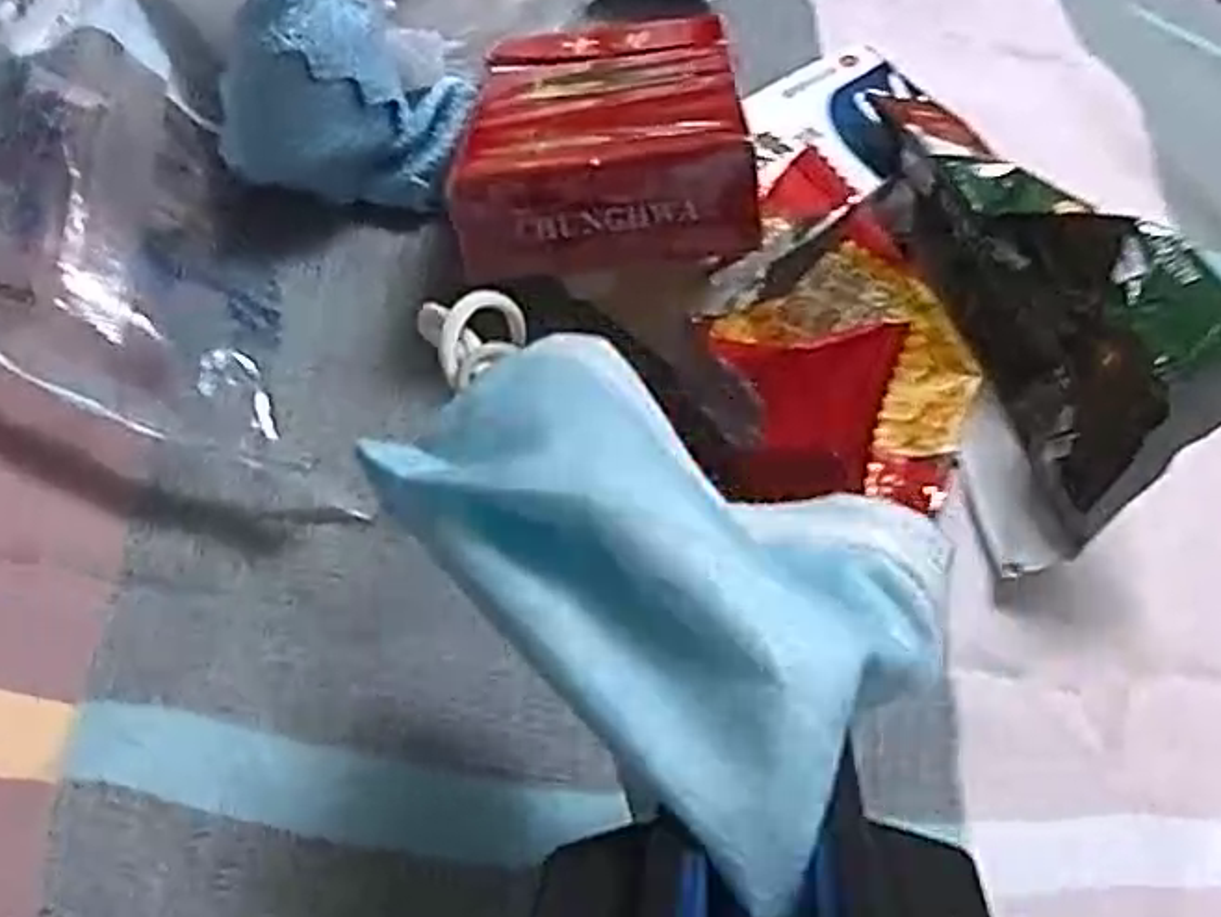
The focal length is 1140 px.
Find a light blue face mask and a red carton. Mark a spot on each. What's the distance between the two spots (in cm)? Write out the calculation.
Light blue face mask: at (706, 632), depth ≈ 10.8 cm
Red carton: at (604, 145), depth ≈ 20.4 cm
Gap across the image ≈ 7.8 cm
Depth gap = 20.4 - 10.8 = 9.6 cm
Total distance = sqrt(gap across the image^2 + depth gap^2) = sqrt(7.8^2 + 9.6^2) = 12.4 cm
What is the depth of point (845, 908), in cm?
8.5
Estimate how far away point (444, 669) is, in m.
0.183
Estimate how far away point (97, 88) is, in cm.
19.1
